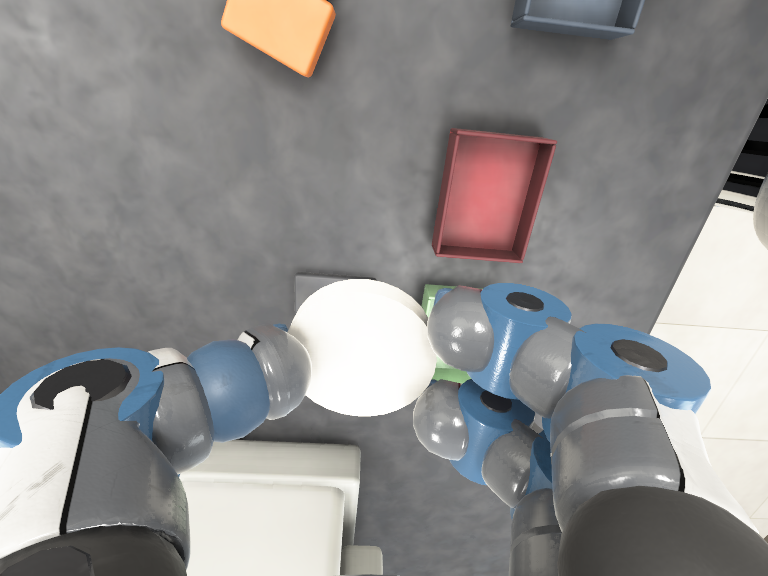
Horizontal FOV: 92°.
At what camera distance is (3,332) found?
47.5 centimetres

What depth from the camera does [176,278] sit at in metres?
0.45

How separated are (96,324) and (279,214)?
0.945 ft

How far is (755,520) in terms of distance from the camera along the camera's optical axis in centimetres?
206.4

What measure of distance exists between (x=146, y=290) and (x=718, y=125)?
2.200 feet

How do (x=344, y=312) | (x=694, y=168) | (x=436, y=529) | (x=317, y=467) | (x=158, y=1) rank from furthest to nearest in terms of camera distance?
(x=436, y=529)
(x=317, y=467)
(x=694, y=168)
(x=158, y=1)
(x=344, y=312)

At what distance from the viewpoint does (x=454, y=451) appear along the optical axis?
101 mm

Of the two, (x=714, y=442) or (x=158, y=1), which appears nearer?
(x=158, y=1)

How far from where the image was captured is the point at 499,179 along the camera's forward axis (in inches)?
15.84

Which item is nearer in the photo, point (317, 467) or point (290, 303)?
point (290, 303)

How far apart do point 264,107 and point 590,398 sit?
39.5 centimetres

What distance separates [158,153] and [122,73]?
73mm

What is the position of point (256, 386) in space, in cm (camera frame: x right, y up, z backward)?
(-2.9, -2.2, -8.4)

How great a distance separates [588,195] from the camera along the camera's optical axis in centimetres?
41.8

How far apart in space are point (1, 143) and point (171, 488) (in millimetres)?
507

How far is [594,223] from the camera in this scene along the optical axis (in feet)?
1.42

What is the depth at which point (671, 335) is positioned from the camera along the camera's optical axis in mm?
1472

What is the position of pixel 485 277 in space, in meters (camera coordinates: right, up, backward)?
(0.127, 0.013, -0.461)

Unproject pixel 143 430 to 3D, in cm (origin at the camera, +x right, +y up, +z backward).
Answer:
(-4.5, -2.6, -6.9)

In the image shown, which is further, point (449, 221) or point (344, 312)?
point (449, 221)

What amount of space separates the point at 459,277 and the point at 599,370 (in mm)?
398

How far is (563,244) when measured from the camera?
44.4 centimetres

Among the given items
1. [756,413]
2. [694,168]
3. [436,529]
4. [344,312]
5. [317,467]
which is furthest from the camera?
[756,413]
